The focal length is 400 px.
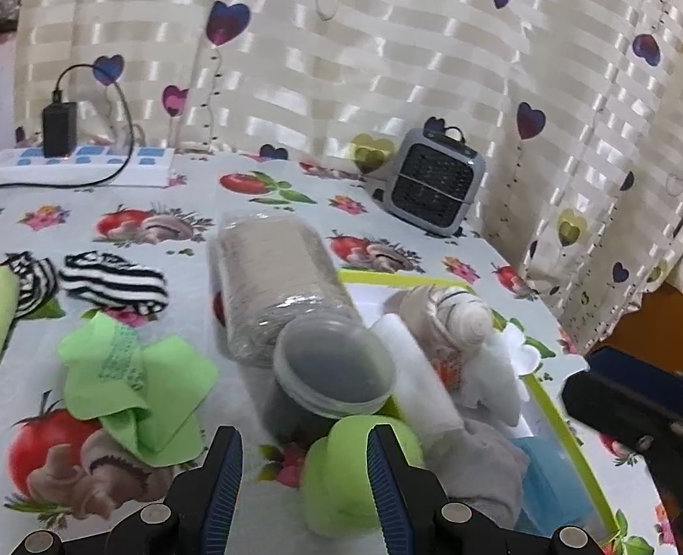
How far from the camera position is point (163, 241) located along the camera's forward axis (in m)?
0.353

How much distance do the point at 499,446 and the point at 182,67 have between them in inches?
22.49

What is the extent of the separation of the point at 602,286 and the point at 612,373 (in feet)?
2.927

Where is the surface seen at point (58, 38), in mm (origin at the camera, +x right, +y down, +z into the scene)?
(-374, -357, 383)

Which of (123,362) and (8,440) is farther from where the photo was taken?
(123,362)

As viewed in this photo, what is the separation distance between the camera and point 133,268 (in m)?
0.249

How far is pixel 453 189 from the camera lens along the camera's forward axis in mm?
523

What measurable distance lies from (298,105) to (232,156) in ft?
0.416

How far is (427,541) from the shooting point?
6.7 cm

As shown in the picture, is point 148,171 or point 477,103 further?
point 477,103

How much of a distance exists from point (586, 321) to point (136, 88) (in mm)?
1097

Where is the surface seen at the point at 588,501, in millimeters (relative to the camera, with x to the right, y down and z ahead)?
(170, 139, 198)

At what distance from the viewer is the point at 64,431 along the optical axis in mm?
178

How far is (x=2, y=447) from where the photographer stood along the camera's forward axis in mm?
151

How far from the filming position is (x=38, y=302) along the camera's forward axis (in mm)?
231

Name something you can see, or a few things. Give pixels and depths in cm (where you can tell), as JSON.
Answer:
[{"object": "clear jar", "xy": [332, 371]}, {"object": "stacked green sponges", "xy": [341, 477], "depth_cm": 16.0}, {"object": "green cloth", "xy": [133, 387], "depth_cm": 20.5}, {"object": "wrapped beige roll", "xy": [276, 287], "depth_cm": 24.8}]

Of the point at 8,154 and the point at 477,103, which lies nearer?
the point at 8,154

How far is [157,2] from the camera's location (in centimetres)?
39.9
